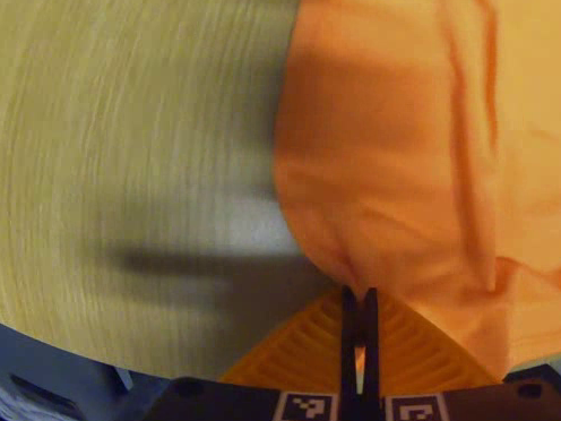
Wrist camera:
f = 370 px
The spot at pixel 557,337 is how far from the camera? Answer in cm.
~16.7 cm
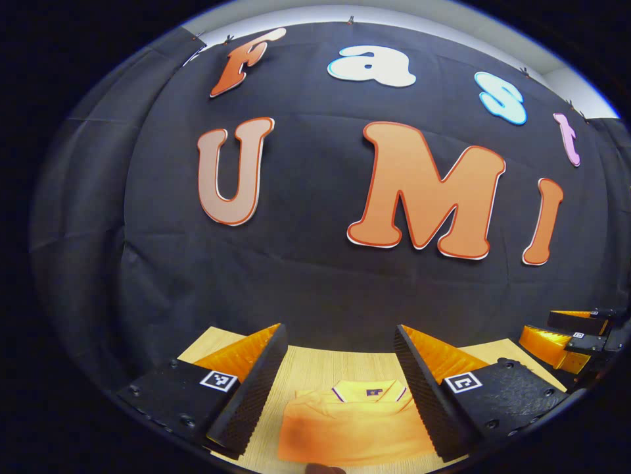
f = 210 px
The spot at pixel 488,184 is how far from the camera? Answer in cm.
~25.2 cm
